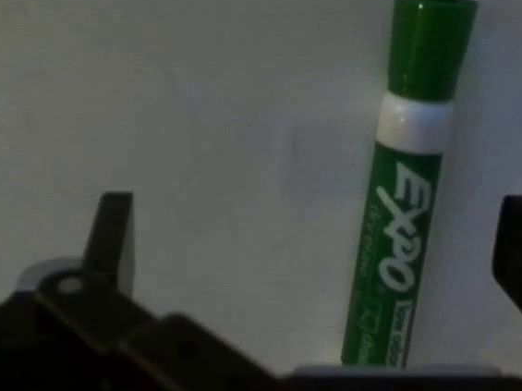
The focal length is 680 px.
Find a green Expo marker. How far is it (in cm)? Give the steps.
Location: (430, 14)
Edge pixels: (372, 166), (438, 175)
Size in the image = √((438 − 372)² + (175 − 166)²) = 67 px
True size ≈ 1.5 cm
Distance = focal length × true size ÷ size in the image = 680 × 1.5 ÷ 67 = 15.2 cm
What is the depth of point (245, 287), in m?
0.192
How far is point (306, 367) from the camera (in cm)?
20.2
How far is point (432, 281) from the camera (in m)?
0.189
